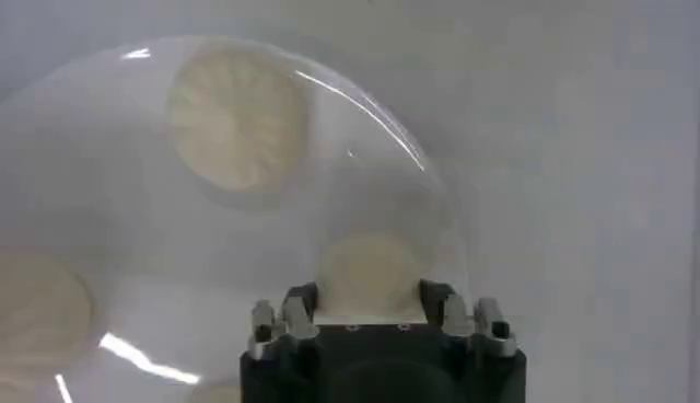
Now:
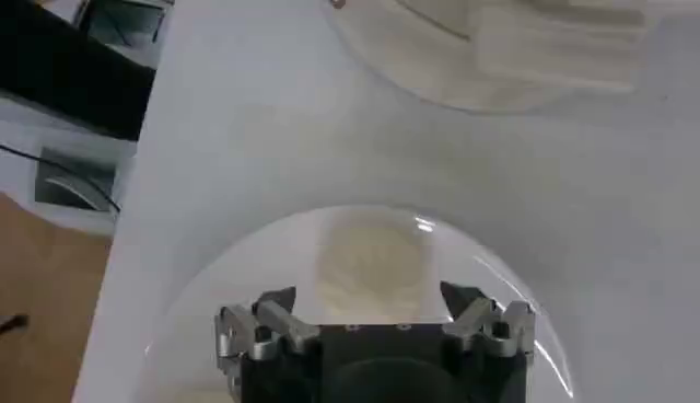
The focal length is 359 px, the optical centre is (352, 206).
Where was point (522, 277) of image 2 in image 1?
[415, 147]
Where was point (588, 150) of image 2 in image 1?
[491, 23]
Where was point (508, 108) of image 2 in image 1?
out of view
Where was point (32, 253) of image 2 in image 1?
out of view
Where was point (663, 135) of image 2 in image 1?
[563, 16]
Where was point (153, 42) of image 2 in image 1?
out of view
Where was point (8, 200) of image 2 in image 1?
out of view
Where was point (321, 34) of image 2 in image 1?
out of view
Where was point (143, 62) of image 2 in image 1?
out of view
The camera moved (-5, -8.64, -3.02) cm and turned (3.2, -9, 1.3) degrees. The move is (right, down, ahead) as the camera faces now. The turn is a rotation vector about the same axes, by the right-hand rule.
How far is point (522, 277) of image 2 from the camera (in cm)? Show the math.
In image 1: (415, 147)
Lens distortion: small
Corrected for the turn = (415, 147) rotated by (-3.2, 9, -1.3) degrees = (473, 163)
Disparity in y = 163 - 277 = -114 px
Pixels from centre = 163 - 206 = -43 px
Depth = (focal length * move down - pixels from centre * move ahead) / disparity = (359 * (-8.64) - (-43) * (-3.02)) / (-114) = (-3101.76 - 129.86) / (-114) = -3231.62 / (-114) = 28.3 cm
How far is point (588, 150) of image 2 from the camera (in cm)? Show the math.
In image 1: (491, 23)
Lens distortion: small
Corrected for the turn = (491, 23) rotated by (-3.2, 9, -1.3) degrees = (551, 31)
Disparity in y = 31 - 150 = -119 px
Pixels from centre = 31 - 206 = -175 px
Depth = (focal length * move down - pixels from centre * move ahead) / disparity = (359 * (-8.64) - (-175) * (-3.02)) / (-119) = (-3101.76 - 528.5) / (-119) = -3630.26 / (-119) = 30.5 cm
